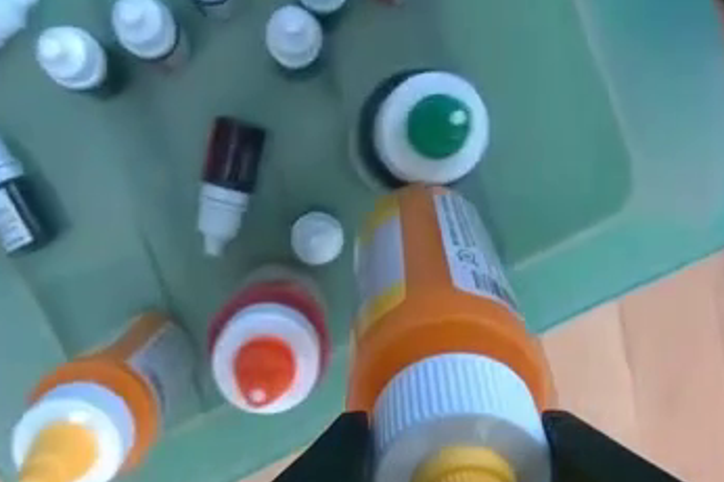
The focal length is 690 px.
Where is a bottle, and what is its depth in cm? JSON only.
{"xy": [446, 380], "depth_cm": 9.8}
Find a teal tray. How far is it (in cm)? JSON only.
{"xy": [614, 189], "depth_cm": 27.7}
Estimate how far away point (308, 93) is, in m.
0.253
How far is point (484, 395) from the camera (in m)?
0.096
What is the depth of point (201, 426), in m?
0.274
